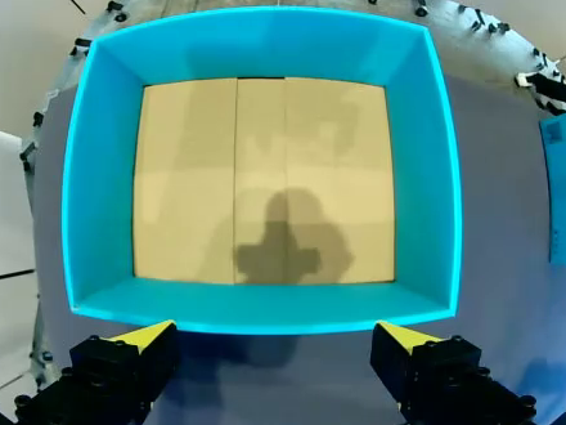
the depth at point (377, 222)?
34.5 centimetres.

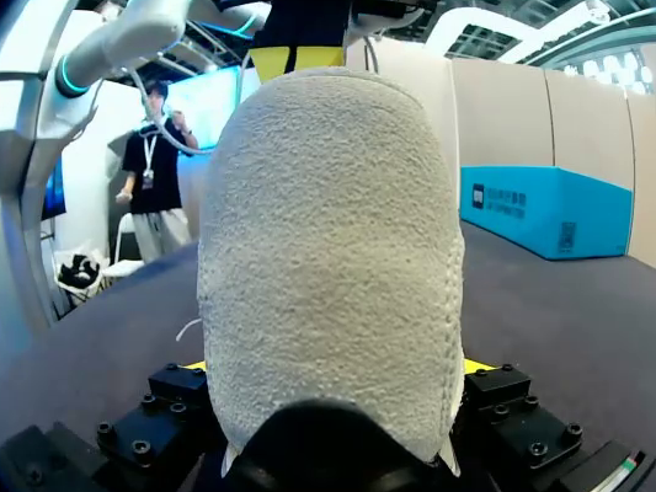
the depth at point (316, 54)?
8.9 centimetres.

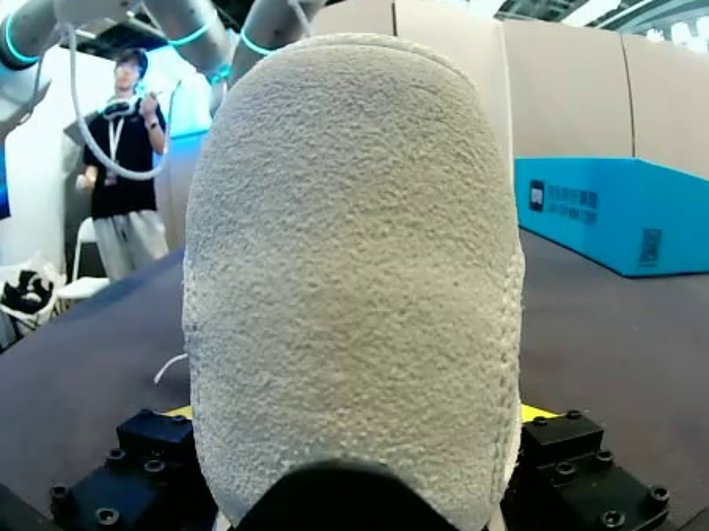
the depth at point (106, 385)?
15.2 centimetres.

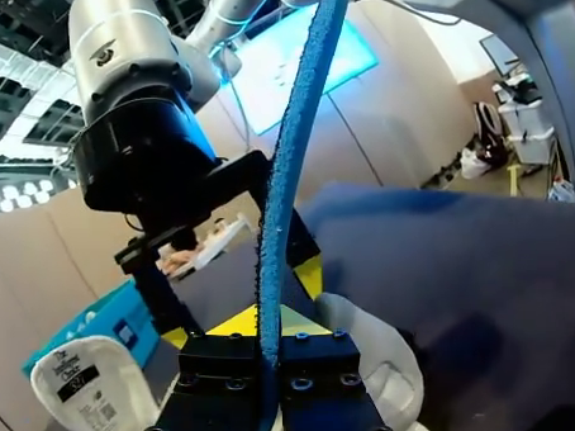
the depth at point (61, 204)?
183.9 centimetres.

